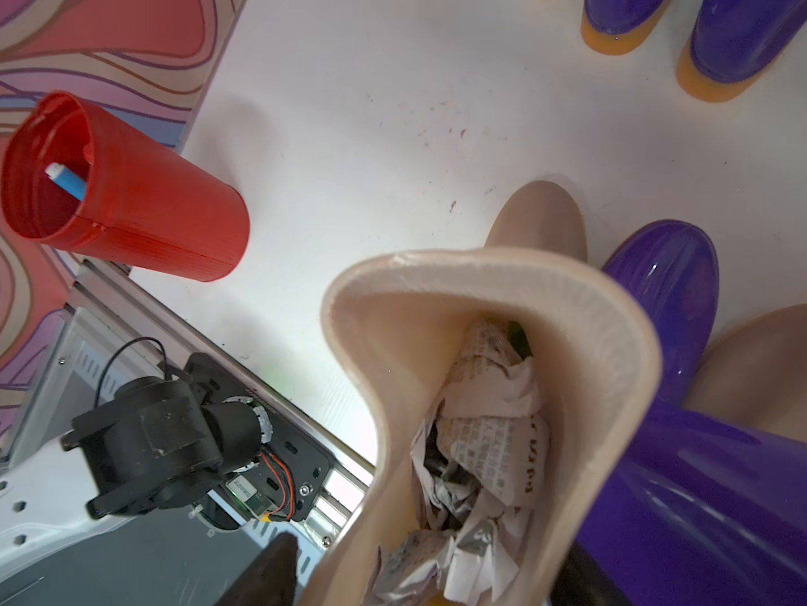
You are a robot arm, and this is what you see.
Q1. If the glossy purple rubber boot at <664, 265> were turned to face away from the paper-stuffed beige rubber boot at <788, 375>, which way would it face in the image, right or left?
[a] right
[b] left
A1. [b] left

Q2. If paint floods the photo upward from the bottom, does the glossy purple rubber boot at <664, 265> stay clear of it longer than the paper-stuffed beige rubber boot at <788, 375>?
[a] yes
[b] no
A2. [a] yes

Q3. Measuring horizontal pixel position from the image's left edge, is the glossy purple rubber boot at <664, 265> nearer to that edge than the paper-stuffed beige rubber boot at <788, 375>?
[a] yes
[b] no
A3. [a] yes

